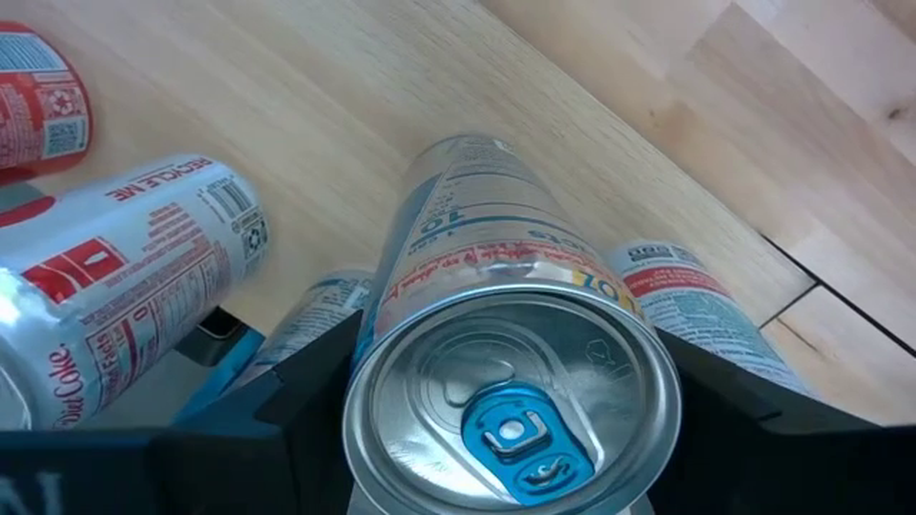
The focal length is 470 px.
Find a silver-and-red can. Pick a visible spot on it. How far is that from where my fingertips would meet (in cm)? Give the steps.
Where the fingertips would meet: pixel (496, 337), depth: about 10.9 cm
Silver-and-red can: pixel (129, 252), depth: about 14.3 cm
Ahead = object depth - fingertip depth = 14.3 - 10.9 = 3.4 cm
Right of the fingertips: about -11.1 cm
Down from the fingertips: about -2.0 cm
Straight-line distance = sqrt(ahead^2 + right^2 + down^2) = sqrt(3.4^2 + (-11.1)^2 + (-2.0)^2) = 11.8 cm
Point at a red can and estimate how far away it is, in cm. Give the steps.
Position in the image: (46, 115)
Edge pixels: (46, 42), (46, 173)
Apparent size = 173 - 42 = 131 px
True size: about 5.5 cm
Distance = focal length * true size / apparent size = 470 * 5.5 / 131 = 19.7 cm
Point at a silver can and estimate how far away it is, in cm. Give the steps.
Position in the image: (513, 409)
Edge pixels: (364, 324), (646, 324)
Apparent size = 646 - 364 = 282 px
True size: about 4.3 cm
Distance = focal length * true size / apparent size = 470 * 4.3 / 282 = 7.2 cm
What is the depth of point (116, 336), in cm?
13.4
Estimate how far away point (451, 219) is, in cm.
8.7
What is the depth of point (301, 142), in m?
0.21
